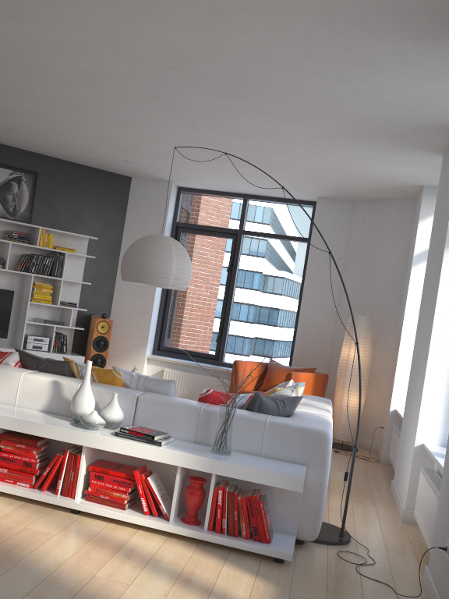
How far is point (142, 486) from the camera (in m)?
4.110
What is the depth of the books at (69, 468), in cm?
429.0
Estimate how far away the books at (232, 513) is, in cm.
402.9
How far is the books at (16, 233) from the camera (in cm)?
868.1
